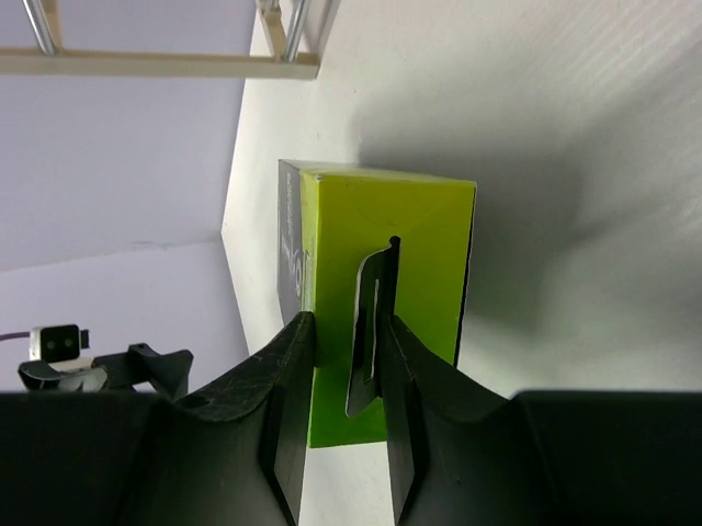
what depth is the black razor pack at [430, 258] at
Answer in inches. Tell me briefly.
Close to 5.6 in.

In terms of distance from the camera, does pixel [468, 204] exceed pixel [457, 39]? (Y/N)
N

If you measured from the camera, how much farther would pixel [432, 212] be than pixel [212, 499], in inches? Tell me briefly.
Just about 3.4 in.

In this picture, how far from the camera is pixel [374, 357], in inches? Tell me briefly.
Looks like 5.7 in.

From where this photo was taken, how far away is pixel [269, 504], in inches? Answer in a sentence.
Pixel [269, 504] sits about 2.9 in away.

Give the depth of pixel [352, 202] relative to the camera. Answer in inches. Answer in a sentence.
It's 5.1 in away.

